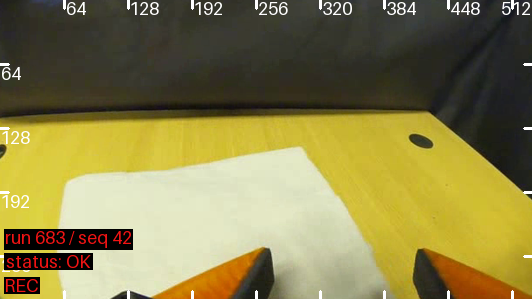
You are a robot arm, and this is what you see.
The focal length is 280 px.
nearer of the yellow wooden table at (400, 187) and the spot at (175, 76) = The yellow wooden table at (400, 187)
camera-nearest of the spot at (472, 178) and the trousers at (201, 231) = The trousers at (201, 231)
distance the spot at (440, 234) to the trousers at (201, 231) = 0.26 metres
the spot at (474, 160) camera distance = 0.38 metres
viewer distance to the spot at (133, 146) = 0.41 metres
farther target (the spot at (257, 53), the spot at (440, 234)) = The spot at (257, 53)
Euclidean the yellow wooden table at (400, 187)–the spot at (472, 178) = 0.14 metres
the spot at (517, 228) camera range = 0.24 metres
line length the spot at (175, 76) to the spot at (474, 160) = 0.52 metres
